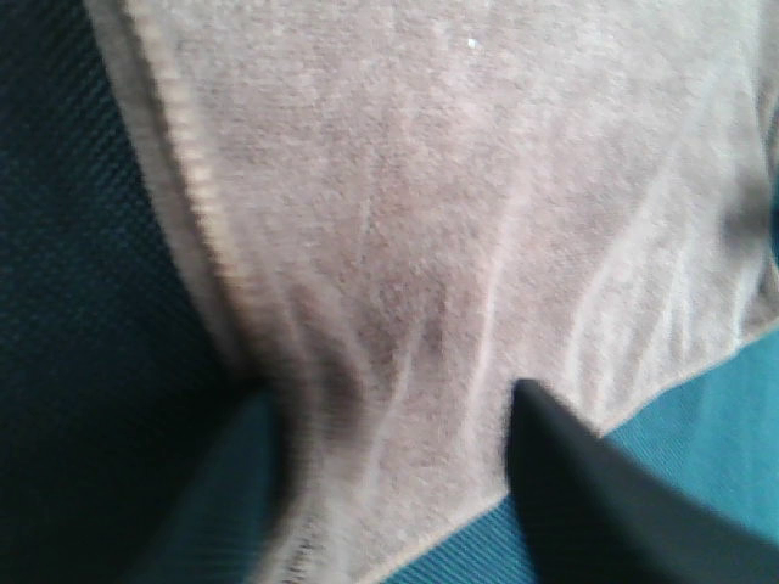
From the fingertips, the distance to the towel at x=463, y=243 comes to 5.0 centimetres.
